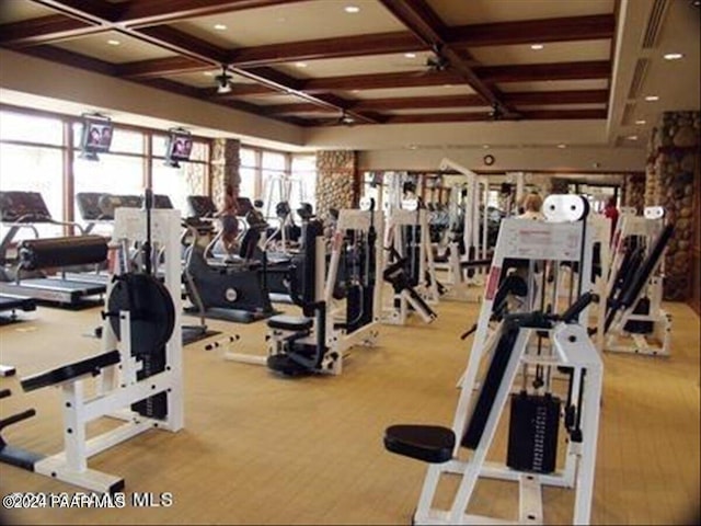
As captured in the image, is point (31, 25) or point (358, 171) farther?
point (358, 171)

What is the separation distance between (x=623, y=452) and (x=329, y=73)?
24.1 feet

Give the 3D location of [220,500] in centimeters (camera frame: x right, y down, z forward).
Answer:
(-60, 110, 281)

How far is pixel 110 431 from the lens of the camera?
3.59 metres

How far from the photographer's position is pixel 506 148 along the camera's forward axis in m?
13.5

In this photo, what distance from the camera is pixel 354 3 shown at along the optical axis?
6062mm

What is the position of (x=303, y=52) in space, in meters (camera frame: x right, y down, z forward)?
(-0.58, -2.64, 7.60)

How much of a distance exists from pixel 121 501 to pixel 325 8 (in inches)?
202

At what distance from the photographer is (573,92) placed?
10047 mm

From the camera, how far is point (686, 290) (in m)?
9.08

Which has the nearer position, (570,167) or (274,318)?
(274,318)

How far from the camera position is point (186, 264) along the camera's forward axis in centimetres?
702

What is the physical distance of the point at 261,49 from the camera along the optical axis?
7902mm

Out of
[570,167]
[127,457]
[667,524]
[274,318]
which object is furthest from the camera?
[570,167]

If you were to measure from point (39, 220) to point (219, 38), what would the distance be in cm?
324

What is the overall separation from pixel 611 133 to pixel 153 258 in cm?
935

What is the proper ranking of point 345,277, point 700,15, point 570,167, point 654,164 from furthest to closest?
point 570,167, point 654,164, point 345,277, point 700,15

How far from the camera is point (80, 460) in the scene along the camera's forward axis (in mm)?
2986

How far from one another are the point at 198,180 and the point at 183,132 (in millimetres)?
1520

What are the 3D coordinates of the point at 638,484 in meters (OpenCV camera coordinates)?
(1.46, 1.13, 3.08)

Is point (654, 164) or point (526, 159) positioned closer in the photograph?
point (654, 164)

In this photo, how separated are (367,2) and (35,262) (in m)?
4.08

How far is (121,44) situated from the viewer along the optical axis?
7.97 metres
